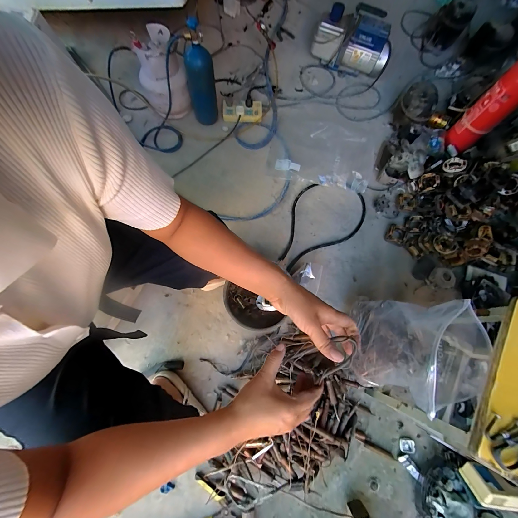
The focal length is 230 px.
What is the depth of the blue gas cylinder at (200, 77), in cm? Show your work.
Edge pixels: (191, 16), (207, 125)
Actual size ≈ 43.8 cm
Size in the image = √((207 - 191)² + (125 - 16)²) = 110 px
Depth = focal length × actual size / size in the image = 230 × 43.8 / 110 = 91.6 cm
